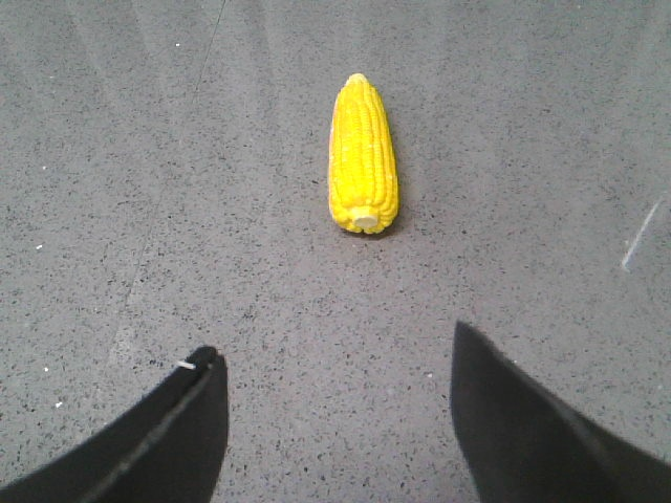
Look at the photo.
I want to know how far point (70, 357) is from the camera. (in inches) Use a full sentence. In this image, the depth of point (70, 357) is roughly 12.7 in.
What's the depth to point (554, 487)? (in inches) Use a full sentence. The image puts point (554, 487) at a depth of 2.7 in.
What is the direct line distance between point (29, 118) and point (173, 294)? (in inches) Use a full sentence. The estimated distance from point (173, 294) to point (29, 118) is 10.4 in.
